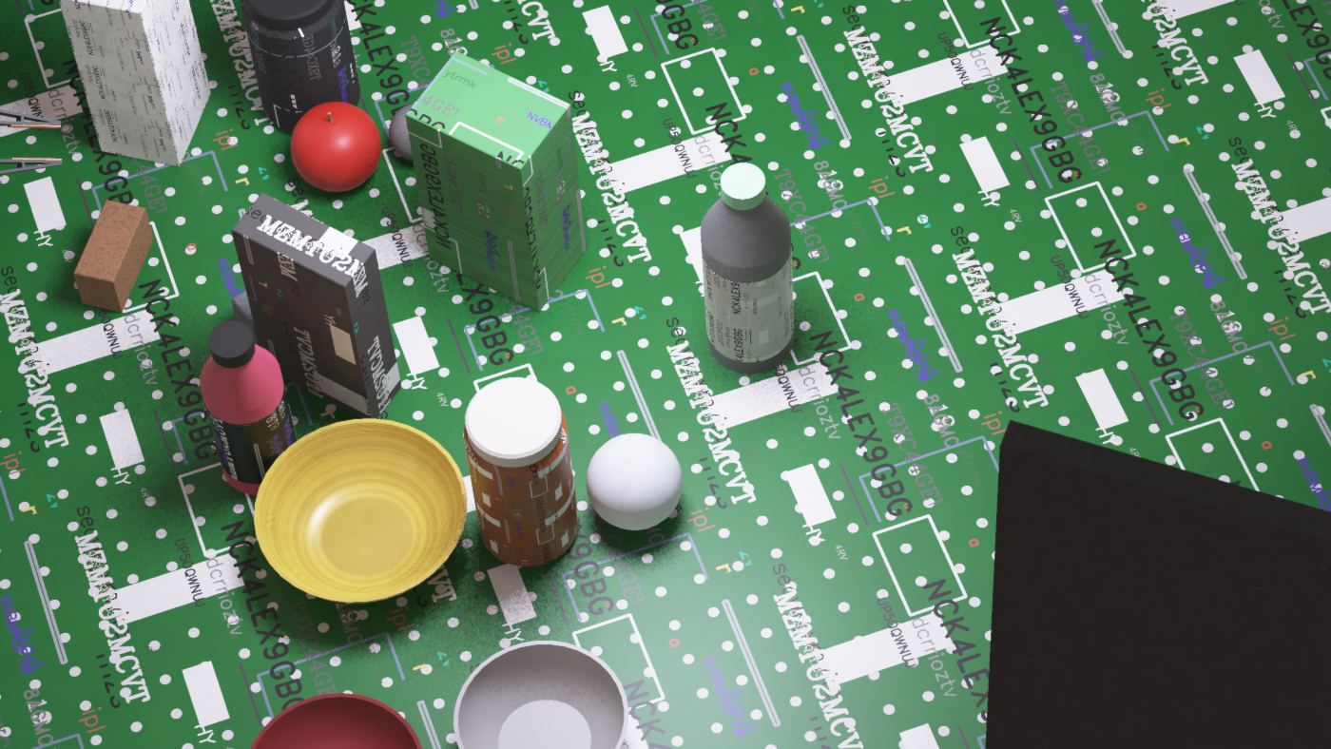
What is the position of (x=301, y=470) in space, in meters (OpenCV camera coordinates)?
(-0.253, 0.067, 2.707)

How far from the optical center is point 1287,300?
277.5 centimetres

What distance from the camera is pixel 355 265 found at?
8.590ft

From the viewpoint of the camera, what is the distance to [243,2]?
280.4 cm

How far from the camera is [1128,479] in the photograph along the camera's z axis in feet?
5.36

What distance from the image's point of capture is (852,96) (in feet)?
9.49

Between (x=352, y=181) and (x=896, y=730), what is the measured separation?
588mm

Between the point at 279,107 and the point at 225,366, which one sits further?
the point at 279,107

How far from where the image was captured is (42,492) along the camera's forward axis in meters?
2.74

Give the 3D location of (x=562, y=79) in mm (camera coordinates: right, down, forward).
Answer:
(-77, -221, 2914)

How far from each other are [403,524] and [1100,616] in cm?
103.9

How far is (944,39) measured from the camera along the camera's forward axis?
2.92 m

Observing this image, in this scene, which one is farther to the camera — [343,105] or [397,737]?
[343,105]

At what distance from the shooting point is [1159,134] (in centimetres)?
286.1

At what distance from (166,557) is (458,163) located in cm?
34.1

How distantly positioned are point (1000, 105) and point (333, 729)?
2.291 ft

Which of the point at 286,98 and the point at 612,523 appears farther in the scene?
the point at 286,98
